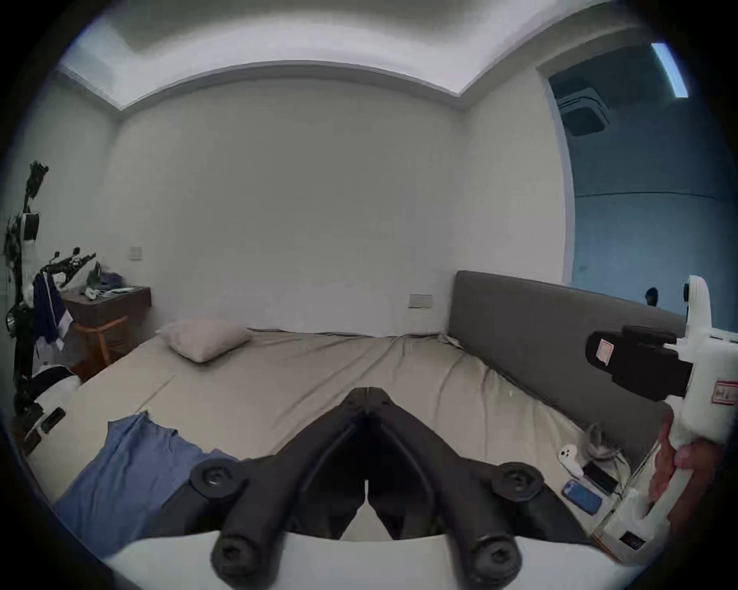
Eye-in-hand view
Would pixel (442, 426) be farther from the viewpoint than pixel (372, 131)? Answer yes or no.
no

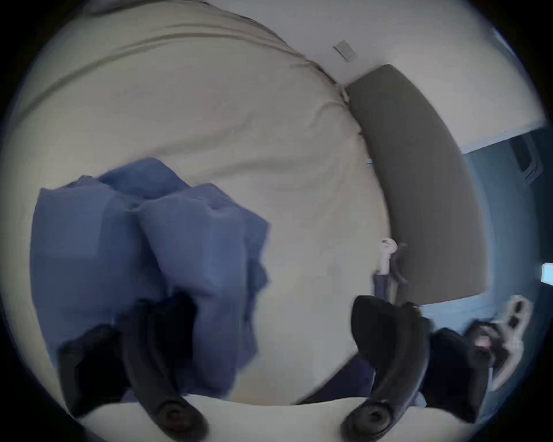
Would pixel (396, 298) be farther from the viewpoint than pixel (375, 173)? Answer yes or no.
no

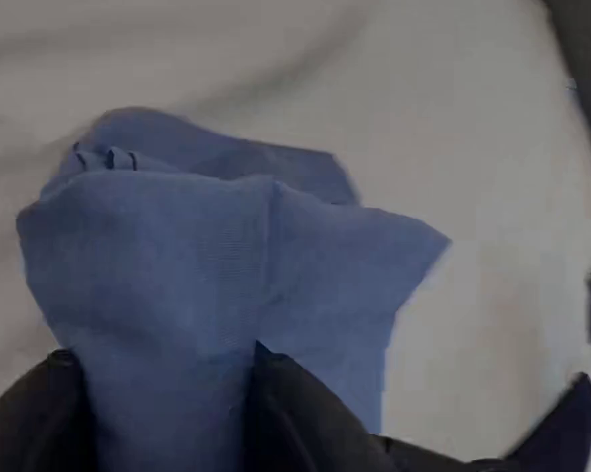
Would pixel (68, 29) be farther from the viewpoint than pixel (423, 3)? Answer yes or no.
no

